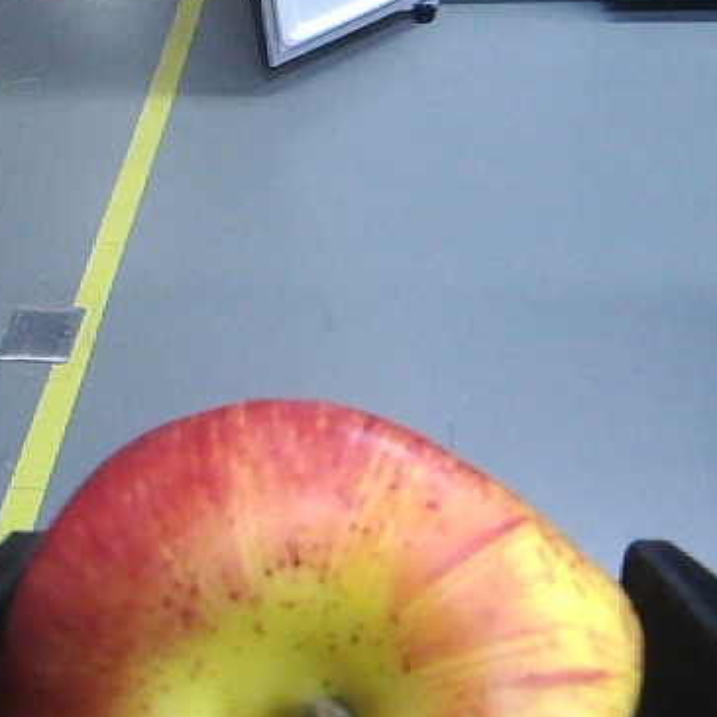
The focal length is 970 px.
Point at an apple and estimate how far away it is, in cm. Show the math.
Pixel: (297, 641)
Endpoints: (4, 633), (639, 633)
Size in pixels = 639 - 4 = 635 px
Actual size ≈ 6.8 cm
Depth = focal length · actual size / size in pixels = 970 · 6.8 / 635 = 10.4 cm
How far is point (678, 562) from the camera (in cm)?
11.8
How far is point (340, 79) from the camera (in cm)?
195.0
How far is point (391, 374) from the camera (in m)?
1.48
